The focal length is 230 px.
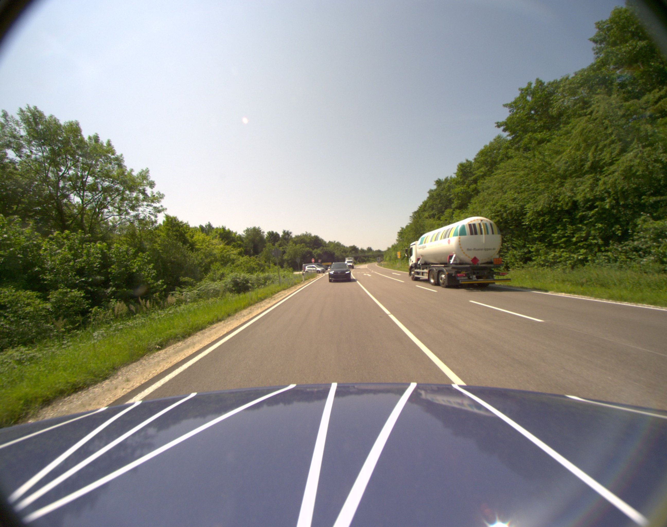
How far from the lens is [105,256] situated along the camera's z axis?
934 centimetres

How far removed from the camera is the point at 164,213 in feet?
61.9

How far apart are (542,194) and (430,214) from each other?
3687 cm

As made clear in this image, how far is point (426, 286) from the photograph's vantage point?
594 inches

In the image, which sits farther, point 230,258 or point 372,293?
point 230,258

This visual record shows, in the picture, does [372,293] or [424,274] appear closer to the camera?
[372,293]

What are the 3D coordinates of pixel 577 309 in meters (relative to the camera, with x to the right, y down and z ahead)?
(7.70, 1.36, 7.44)

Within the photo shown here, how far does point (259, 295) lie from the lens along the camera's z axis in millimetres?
12530

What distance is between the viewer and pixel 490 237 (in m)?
9.61

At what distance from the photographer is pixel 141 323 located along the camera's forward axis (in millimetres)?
7642

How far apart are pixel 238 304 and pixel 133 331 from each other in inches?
137

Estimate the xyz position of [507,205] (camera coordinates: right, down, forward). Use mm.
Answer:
(12955, -4542, 17605)

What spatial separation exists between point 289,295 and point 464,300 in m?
8.79

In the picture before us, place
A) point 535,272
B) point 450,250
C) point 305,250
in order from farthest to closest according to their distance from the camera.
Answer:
point 305,250
point 535,272
point 450,250

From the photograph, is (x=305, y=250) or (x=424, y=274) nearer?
(x=424, y=274)

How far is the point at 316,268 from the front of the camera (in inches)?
1647

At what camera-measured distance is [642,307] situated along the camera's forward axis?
7453mm

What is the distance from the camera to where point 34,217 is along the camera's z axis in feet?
51.2

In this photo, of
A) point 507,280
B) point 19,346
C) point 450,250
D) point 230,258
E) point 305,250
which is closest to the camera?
point 19,346

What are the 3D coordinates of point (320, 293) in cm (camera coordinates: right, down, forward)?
(-80, 156, 1305)

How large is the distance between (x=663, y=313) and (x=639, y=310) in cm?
57

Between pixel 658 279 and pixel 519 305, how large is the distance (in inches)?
213

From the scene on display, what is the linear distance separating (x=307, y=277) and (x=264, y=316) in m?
17.6
